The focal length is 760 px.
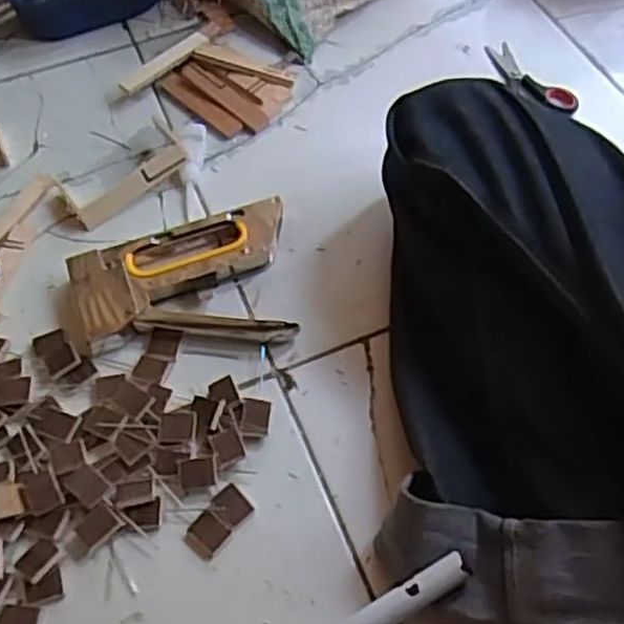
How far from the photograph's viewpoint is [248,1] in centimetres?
73.6

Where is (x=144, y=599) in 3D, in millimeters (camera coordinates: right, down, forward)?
(-101, 171, 479)

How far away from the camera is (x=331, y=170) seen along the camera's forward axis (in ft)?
2.152

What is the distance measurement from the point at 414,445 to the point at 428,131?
208 mm

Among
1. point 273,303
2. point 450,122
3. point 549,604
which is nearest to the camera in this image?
point 549,604

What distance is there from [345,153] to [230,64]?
0.478ft

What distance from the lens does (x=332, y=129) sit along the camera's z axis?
679 millimetres

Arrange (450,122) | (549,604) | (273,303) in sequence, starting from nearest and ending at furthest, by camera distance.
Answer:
(549,604) → (450,122) → (273,303)

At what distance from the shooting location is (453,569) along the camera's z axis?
433 mm

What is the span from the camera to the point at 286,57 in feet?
2.350

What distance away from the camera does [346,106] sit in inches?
27.30

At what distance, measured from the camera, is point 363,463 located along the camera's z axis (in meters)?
0.517

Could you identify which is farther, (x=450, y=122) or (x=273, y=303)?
(x=273, y=303)

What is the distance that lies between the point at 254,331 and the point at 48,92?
0.344 meters

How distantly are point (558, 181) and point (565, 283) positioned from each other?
0.067m

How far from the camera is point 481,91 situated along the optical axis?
0.518 metres

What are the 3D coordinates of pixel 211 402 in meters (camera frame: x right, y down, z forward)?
(-0.069, 0.059, 0.530)

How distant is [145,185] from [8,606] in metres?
0.329

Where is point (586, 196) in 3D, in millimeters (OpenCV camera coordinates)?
(168, -72, 456)

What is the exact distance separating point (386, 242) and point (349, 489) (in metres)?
0.203

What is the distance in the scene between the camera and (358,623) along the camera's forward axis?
431 mm
